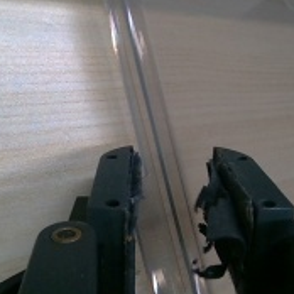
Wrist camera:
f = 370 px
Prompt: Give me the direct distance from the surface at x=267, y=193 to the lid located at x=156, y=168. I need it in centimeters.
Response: Around 3.7 cm, point to point.

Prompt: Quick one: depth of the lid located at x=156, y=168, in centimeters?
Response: I'd say 10.6 cm.

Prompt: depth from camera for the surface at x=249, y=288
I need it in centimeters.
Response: It's 7.4 cm away.

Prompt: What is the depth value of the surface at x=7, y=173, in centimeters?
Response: Roughly 9.7 cm from the viewpoint.

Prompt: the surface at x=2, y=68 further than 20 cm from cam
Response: No

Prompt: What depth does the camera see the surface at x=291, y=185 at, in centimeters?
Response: Close to 15.9 cm.

